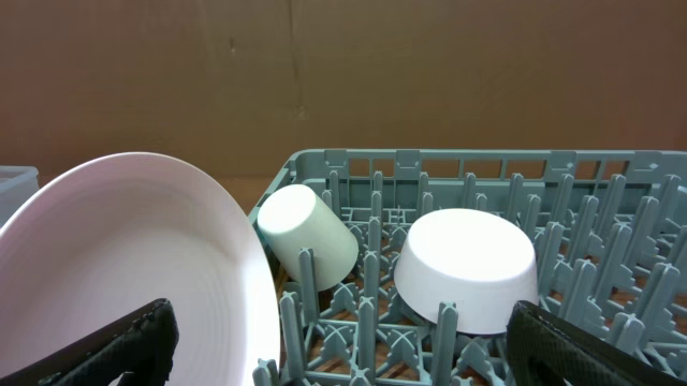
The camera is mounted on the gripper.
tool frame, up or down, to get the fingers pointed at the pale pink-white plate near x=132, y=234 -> down
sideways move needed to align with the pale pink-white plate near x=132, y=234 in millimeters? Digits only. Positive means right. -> -113
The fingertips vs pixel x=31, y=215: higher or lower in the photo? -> lower
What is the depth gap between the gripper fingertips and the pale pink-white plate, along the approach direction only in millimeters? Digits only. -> 88
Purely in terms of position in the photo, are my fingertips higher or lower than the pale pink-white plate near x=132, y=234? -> lower
